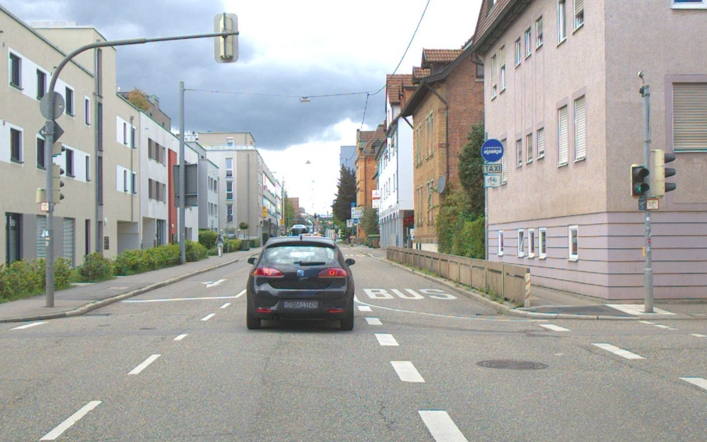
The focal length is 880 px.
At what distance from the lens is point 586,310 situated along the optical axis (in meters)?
17.3

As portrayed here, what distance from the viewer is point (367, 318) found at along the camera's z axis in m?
16.4

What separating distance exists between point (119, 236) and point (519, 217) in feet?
128

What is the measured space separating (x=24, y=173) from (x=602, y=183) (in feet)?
82.9

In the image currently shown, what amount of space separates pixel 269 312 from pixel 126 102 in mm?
44647

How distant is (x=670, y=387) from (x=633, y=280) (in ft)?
31.7

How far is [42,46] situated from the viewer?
3824cm

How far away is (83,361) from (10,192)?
2547 cm

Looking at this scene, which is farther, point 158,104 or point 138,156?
point 158,104

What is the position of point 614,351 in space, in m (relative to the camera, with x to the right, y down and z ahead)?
(3.46, 1.66, 11.73)

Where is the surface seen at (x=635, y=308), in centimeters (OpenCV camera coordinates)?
(557, 165, 1750)

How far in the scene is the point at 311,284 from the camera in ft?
43.0

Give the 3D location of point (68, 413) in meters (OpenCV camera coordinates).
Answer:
(-2.48, 1.59, 7.59)

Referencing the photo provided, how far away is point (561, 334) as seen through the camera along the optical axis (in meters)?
13.8

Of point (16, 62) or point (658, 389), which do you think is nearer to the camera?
point (658, 389)

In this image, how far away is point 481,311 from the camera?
62.1ft

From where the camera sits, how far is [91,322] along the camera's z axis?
16077 mm

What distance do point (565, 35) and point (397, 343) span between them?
12.0 metres

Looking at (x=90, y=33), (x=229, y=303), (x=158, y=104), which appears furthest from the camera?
(x=158, y=104)

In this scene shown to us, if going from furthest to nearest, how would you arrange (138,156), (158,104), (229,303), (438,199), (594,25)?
(158,104)
(138,156)
(438,199)
(229,303)
(594,25)

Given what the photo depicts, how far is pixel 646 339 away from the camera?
1309 cm

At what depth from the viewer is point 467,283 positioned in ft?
82.8

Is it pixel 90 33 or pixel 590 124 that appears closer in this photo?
pixel 590 124
